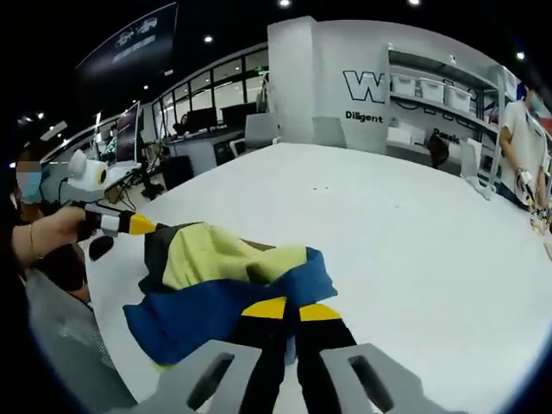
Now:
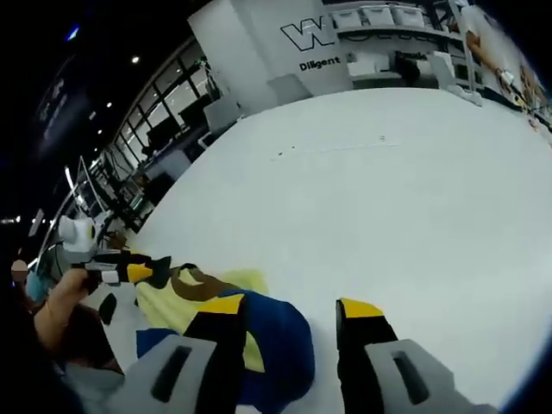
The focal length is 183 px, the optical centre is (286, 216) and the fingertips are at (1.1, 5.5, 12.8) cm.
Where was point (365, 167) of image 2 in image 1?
[377, 222]
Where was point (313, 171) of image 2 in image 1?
[335, 211]
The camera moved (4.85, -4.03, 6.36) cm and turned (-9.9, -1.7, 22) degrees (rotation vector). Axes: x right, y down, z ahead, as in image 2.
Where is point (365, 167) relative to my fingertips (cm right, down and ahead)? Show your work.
In image 1: (377, 222)
Lens distortion: too large to triangulate
Depth by eye ≈ 26.8 cm
Right of the camera ≈ 12.8 cm
Down from the camera ≈ -7.8 cm
Offset = (right, down, depth) - fingertips = (12.8, -7.8, 26.8) - (1.1, 5.5, 12.8) = (11.7, -13.3, 14.0) cm
Would the fingertips close on that exact spot? no
